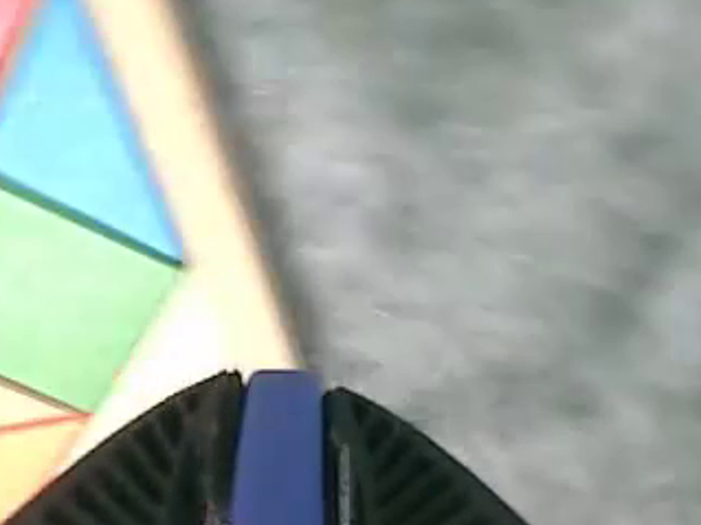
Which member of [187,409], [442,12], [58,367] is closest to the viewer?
[187,409]

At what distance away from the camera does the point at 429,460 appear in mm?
112

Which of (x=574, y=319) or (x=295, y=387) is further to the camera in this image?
(x=574, y=319)

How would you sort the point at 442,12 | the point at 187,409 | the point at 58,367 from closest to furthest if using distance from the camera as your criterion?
the point at 187,409
the point at 442,12
the point at 58,367

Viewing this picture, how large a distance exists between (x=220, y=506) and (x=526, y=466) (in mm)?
100

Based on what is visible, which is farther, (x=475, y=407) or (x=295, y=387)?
(x=475, y=407)

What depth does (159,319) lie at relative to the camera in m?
0.172

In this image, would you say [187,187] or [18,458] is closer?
[187,187]

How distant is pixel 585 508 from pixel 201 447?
0.383 ft

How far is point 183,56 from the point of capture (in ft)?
0.458

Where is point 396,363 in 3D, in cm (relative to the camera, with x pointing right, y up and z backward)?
(0.8, -1.9, -18.4)

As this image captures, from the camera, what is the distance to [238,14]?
0.144 m

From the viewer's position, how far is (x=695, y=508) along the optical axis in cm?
20.6

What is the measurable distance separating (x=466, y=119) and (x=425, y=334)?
0.043m

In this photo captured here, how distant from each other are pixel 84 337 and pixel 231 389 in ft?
0.184

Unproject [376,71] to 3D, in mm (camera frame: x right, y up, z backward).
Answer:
(4, 29, -150)

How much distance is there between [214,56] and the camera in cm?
14.8

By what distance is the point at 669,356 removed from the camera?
0.599 ft

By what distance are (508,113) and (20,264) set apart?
8.3 centimetres

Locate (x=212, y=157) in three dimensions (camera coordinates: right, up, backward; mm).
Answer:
(-21, 16, -147)

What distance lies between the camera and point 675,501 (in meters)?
0.204

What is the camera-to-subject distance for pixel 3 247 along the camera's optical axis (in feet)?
0.529

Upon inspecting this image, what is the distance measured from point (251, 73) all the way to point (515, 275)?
5.7 centimetres
